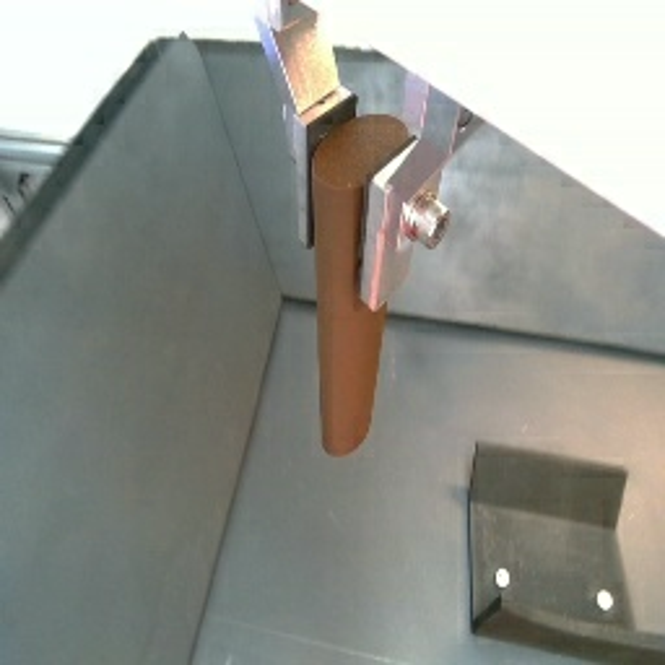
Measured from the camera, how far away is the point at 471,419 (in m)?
0.394

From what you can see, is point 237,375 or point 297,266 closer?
point 237,375

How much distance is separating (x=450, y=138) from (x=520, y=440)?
0.344m

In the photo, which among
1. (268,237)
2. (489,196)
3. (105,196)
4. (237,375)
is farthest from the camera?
(268,237)

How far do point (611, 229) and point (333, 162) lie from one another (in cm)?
39.6

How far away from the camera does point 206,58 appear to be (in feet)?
1.468

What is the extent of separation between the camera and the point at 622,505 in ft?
1.146

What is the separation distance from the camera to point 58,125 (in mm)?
645

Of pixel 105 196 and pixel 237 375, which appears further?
pixel 237 375

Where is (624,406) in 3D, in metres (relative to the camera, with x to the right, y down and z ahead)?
(0.293, 0.052, 0.393)

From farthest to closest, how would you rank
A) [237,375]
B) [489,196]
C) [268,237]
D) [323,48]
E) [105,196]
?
[268,237] > [489,196] > [237,375] > [105,196] > [323,48]

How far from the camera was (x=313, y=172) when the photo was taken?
5.01 inches

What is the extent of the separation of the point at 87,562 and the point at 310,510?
17.1cm

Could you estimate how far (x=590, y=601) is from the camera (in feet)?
1.017

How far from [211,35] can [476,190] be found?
0.338 m

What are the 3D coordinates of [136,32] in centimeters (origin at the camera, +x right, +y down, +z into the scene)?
(-24.3, -29.3, 51.9)

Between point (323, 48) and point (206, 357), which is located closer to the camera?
point (323, 48)

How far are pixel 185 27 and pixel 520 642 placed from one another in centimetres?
58.6

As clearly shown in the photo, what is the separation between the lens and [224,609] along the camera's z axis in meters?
0.323

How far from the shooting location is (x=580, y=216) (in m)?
0.406

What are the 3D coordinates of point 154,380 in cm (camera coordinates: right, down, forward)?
(-13.8, 2.8, 33.0)

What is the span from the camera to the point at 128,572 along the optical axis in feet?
0.931

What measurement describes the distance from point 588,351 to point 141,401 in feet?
1.426
